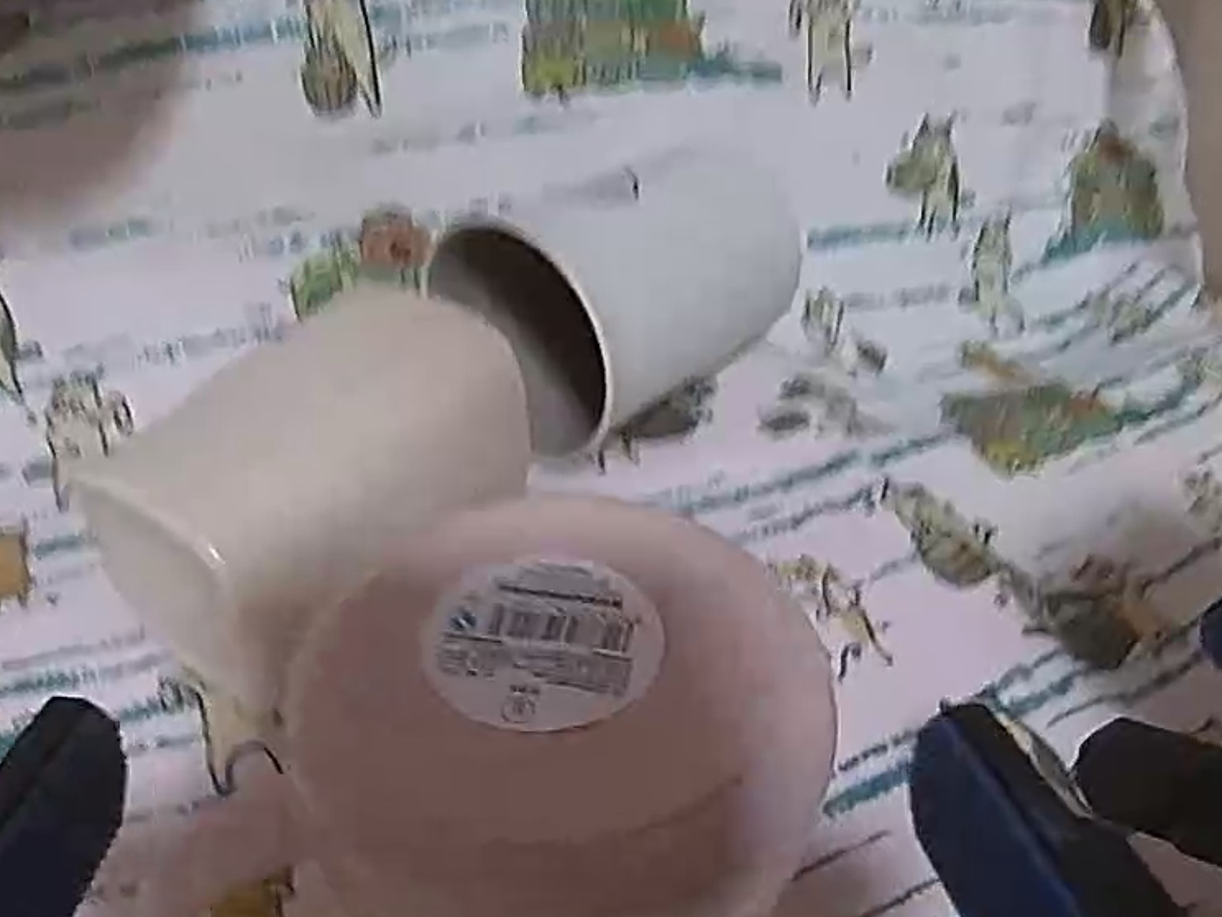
Query: Point to the round barcode sticker. If something is missing from the image, reply 'None'.
Result: [549, 645]
Query: How far is the pale pink mug seen at [565, 792] from where the picture was taken? Roughly is fine. Don't use digits. If something is missing from the image, reply 'None'.
Result: twelve centimetres
Query: Locate a white mug with one point. If something is missing from the image, reply 'None'.
Result: [319, 464]
